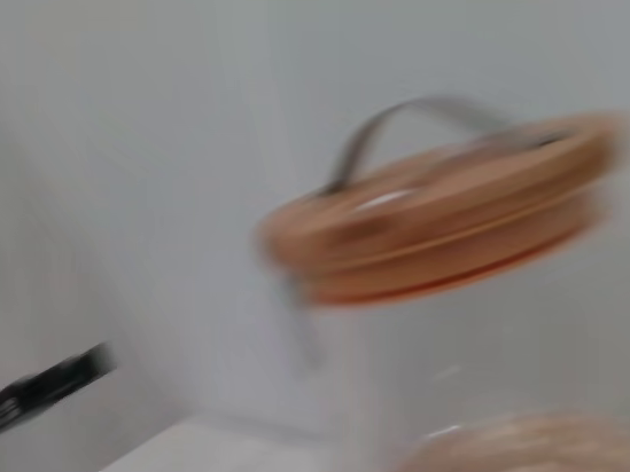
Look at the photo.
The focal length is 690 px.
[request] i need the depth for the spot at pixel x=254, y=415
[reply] 91.9 cm from the camera.
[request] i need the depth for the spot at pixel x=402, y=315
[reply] 63.0 cm from the camera.
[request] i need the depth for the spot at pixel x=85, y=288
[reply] 112.4 cm from the camera.
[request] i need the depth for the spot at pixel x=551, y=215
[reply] 25.4 cm from the camera.
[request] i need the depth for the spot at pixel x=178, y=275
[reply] 92.6 cm from the camera.
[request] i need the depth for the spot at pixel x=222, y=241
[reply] 83.5 cm from the camera.
